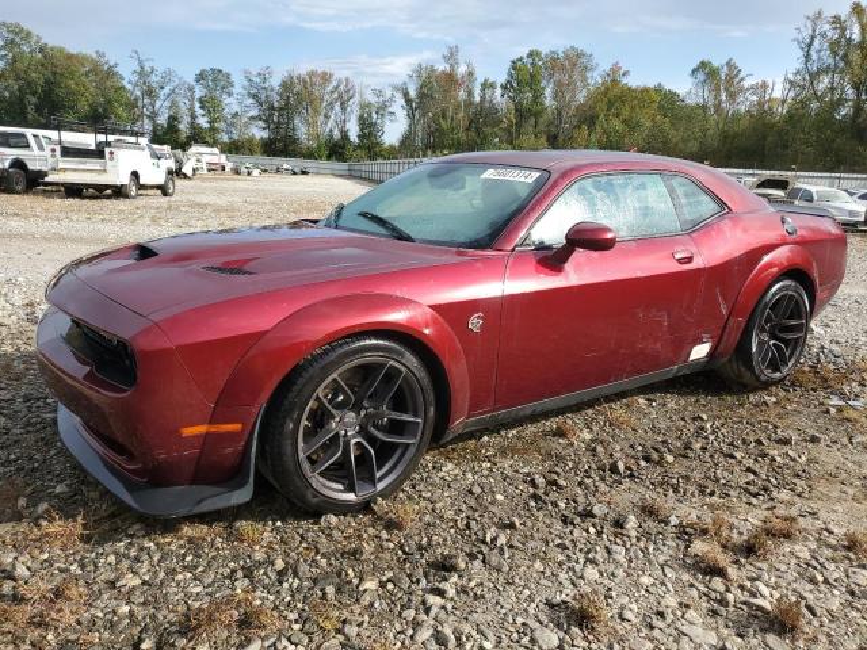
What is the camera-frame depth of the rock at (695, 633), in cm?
225.4
